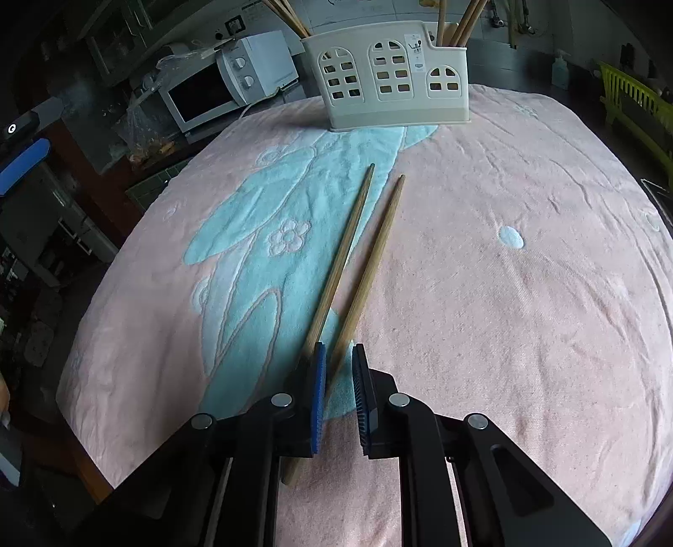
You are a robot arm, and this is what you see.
If I drew a straight line from the surface at [154, 304] to the surface at [155, 281], how long would it be in m? A rough figure will do. Leave out the unit. 0.03
If I drew a straight line from the holder seen at [391, 80] to the towel seen at [505, 295], how long would it be in m? A rough figure will do. Leave out the unit. 0.27
If I drew a straight line from the surface at [278, 284] to the surface at [544, 315], how long would it be in m? A rough figure will do. Leave out the unit. 0.18
If I drew a straight line from the surface at [451, 193] to the surface at [357, 196], how long would it be in m? A rough figure will do. Leave out the unit. 0.08
Camera-to-surface at [155, 281] range in m? A rough figure will do. Leave out the unit. 0.23
Looking at this photo, is the towel seen at [505, 295] or the holder seen at [391, 80] farther from where the picture was taken? holder
Checking: how far is the surface at [357, 196] from my camera right now in m? A rough figure will do. Leave out the unit. 0.21
Check whether the distance from the camera to the surface at [451, 193] exceeds 0.09 m. yes
